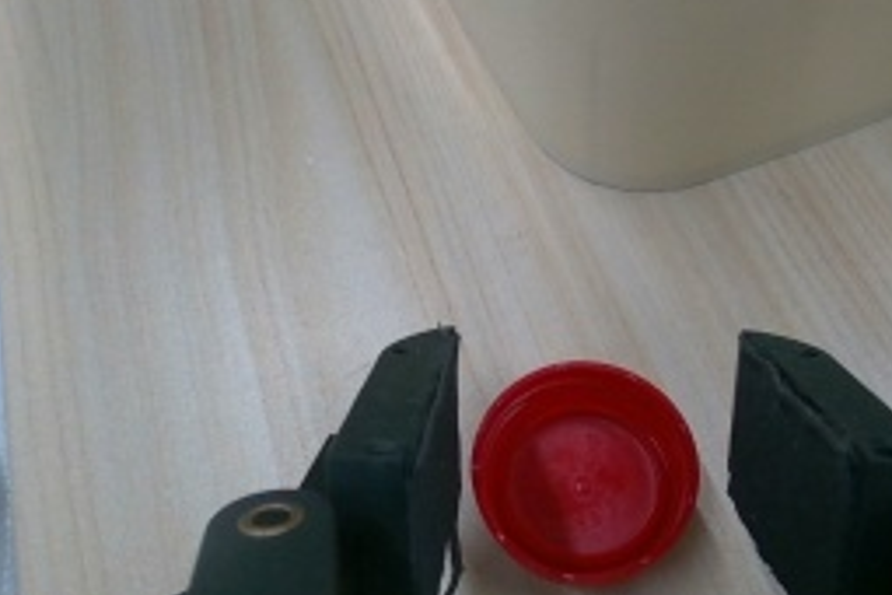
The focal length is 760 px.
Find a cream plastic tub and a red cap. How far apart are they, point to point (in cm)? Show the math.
Cream plastic tub: at (694, 43), depth ≈ 10.9 cm
Red cap: at (585, 470), depth ≈ 11.7 cm
Gap across the image ≈ 6.4 cm
Depth gap = 11.7 - 10.9 = 0.8 cm
Total distance = √(gap across the image² + depth gap²) = √(6.4² + 0.8²) = 6.4 cm
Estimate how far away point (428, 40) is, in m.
0.163
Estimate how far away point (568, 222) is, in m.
0.141
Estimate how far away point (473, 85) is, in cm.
15.7
